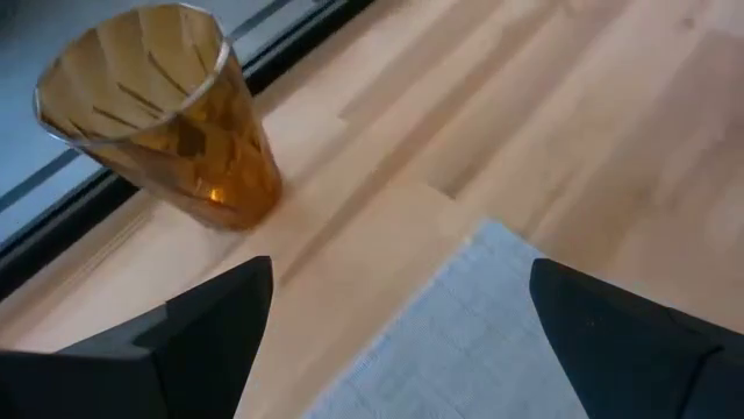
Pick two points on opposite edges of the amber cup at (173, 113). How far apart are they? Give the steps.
Physical span ≈ 8.7 cm
Opposite edges: (133, 181), (221, 32)
Span in pixels = √((221 − 133)² + (181 − 32)²) = 173 px
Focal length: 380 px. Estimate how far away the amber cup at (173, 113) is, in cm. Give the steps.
Depth = focal length × physical span / span in pixels = 380 × 8.7 / 173 = 19.1 cm
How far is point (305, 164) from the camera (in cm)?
27.8
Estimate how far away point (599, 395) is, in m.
0.08
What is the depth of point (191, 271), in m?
0.25
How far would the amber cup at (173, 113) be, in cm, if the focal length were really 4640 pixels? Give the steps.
Depth = focal length × physical span / span in pixels = 4640 × 8.7 / 173 = 233.3 cm
